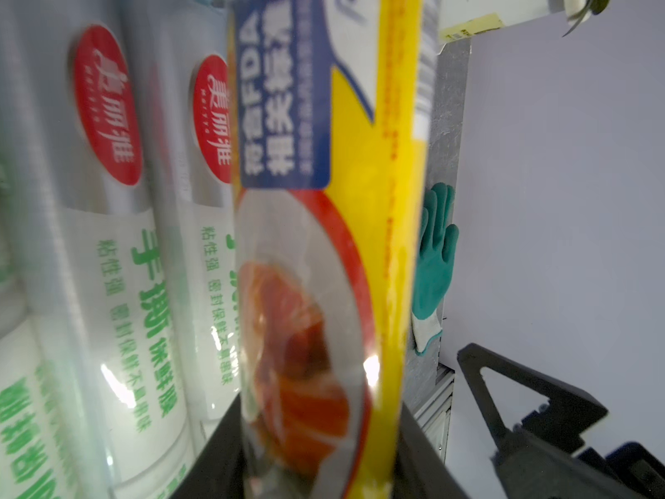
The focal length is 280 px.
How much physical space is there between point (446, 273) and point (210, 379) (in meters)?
0.367

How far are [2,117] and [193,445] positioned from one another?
0.158 m

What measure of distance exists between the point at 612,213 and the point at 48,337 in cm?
57.5

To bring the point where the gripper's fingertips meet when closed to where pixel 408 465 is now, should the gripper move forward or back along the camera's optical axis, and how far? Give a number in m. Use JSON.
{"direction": "back", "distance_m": 0.035}

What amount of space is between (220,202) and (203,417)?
107 mm

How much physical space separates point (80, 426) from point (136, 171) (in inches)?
3.85

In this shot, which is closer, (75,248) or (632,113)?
(75,248)

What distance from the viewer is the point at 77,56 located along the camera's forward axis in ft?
0.290

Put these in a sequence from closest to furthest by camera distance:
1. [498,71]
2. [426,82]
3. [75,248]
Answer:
[426,82], [75,248], [498,71]

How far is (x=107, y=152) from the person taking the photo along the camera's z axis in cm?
9.7

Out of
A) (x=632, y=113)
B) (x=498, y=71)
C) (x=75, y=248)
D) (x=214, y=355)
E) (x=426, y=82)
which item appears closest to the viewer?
(x=426, y=82)

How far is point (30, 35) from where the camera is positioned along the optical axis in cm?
8.0

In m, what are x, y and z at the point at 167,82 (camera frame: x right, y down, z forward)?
(-0.069, -0.065, 0.109)

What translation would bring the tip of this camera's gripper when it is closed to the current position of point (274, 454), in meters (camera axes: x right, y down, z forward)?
(-0.003, -0.011, -0.040)

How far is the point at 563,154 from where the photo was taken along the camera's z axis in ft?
1.411

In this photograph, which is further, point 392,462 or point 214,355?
point 214,355

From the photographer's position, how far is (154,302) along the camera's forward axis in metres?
0.119

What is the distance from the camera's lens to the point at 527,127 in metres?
0.449

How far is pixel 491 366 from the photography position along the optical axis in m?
0.175

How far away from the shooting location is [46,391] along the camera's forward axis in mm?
95

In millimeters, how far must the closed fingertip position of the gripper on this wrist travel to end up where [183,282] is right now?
76

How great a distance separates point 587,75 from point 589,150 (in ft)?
0.300

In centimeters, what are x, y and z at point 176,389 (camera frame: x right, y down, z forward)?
(-7.8, 6.5, 13.2)

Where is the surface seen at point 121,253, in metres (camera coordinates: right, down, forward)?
(-0.086, 0.002, 0.106)

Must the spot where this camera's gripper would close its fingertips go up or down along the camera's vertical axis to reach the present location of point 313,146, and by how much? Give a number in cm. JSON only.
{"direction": "up", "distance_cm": 6.6}

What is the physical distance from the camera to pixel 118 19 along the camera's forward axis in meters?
0.098

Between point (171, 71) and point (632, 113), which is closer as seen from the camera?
point (171, 71)
